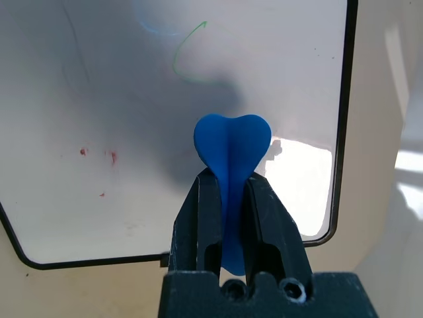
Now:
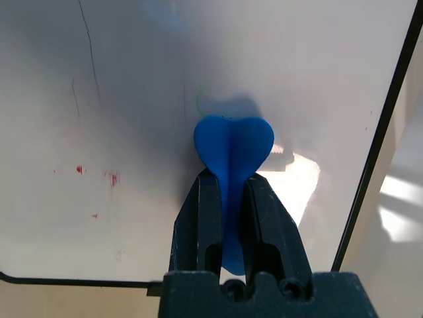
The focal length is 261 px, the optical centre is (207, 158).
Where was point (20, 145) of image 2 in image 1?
[28, 137]
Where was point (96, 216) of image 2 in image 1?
[102, 195]
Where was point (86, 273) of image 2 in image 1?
[102, 253]
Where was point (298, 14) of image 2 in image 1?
out of view
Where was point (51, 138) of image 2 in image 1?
[54, 127]
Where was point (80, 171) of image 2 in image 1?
[83, 153]
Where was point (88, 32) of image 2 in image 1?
[73, 26]
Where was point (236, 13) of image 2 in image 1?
out of view
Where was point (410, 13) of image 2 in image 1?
out of view
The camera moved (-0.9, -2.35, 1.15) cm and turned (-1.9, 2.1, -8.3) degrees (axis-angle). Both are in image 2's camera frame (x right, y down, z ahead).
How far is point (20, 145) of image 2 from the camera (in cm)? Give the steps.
Same point in image 1: (28, 137)
Lens distortion: small
Corrected for the turn = (28, 137) rotated by (1.9, -2.1, 8.3) degrees = (18, 100)
Disparity in y = 100 − 145 = -45 px
Pixels from centre = 100 − 158 = -58 px
Depth = (focal length × move down − pixels from centre × move ahead) ÷ disparity = (261 × (-2.35) − (-58) × 1.15) ÷ (-45) = (-613.35 − (-66.7)) ÷ (-45) = -546.65 ÷ (-45) = 12.1 cm
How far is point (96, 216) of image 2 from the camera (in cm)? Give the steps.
Same point in image 1: (102, 195)
Lens distortion: small
Corrected for the turn = (102, 195) rotated by (1.9, -2.1, 8.3) degrees = (87, 170)
Disparity in y = 170 − 216 = -46 px
Pixels from centre = 170 − 158 = 12 px
Depth = (focal length × move down − pixels from centre × move ahead) ÷ disparity = (261 × (-2.35) − 12 × 1.15) ÷ (-46) = (-613.35 − 13.8) ÷ (-46) = -627.15 ÷ (-46) = 13.6 cm
